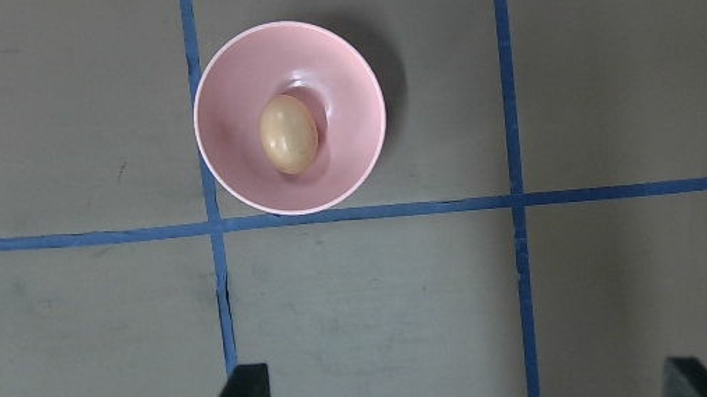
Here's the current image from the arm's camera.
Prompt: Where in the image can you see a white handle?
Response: I'd need a view that shows the white handle, and this one doesn't.

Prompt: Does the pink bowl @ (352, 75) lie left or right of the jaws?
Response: Left.

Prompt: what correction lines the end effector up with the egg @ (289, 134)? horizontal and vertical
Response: Left: 10.1 centimeters and up: 3.3 centimeters.

